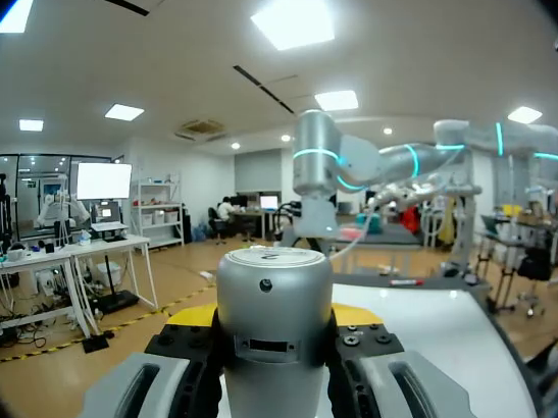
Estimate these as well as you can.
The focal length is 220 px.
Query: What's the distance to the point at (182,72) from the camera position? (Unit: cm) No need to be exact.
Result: about 205 cm
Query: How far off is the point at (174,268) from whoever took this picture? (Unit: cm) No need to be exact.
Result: about 307 cm
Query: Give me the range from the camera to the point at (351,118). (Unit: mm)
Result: about 3682 mm
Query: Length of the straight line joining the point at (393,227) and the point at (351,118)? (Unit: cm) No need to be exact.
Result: about 241 cm
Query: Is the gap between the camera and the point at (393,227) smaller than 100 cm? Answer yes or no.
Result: no
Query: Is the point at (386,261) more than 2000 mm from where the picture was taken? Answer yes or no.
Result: yes
